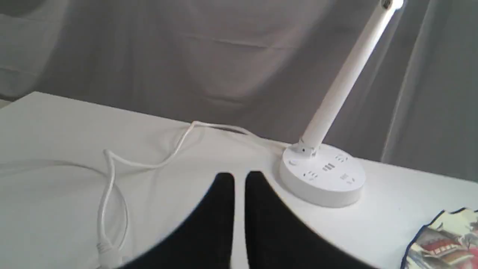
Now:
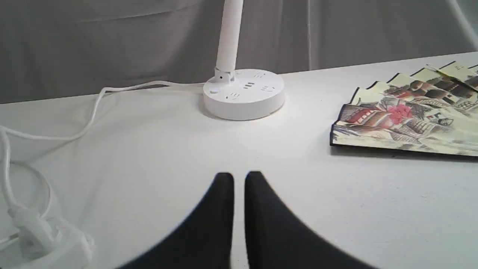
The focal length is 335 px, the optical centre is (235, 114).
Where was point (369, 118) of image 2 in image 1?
[447, 253]
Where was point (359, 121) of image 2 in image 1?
[435, 252]
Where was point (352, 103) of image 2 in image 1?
[432, 225]
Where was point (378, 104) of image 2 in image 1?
[460, 238]
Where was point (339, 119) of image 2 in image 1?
[414, 241]
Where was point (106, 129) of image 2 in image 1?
[185, 166]
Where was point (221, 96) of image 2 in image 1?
[299, 171]
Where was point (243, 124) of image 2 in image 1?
[313, 208]
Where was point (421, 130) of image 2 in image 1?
out of view
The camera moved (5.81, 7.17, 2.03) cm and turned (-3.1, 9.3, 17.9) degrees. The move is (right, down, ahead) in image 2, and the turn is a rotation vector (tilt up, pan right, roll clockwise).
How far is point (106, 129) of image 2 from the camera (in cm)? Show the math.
In image 1: (185, 166)
Lens distortion: small
With the camera's turn undone = (185, 166) rotated by (3.1, -9.3, -17.9) degrees = (145, 171)
Parallax in y = 171 − 129 = 42 px
Pixels from centre = 171 − 114 = 57 px
Depth = (focal length × move down − pixels from centre × move ahead) / parallax = (335 × 7.17 − 57 × 2.03) / 42 = (2401.95 − 115.71) / 42 = 2286.24 / 42 = 54.4 cm
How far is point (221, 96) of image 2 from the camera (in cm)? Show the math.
In image 1: (299, 171)
Lens distortion: small
With the camera's turn undone = (299, 171) rotated by (3.1, -9.3, -17.9) degrees = (256, 138)
Parallax in y = 138 − 96 = 42 px
Pixels from centre = 138 − 114 = 24 px
Depth = (focal length × move down − pixels from centre × move ahead) / parallax = (335 × 7.17 − 24 × 2.03) / 42 = (2401.95 − 48.72) / 42 = 2353.23 / 42 = 56.0 cm
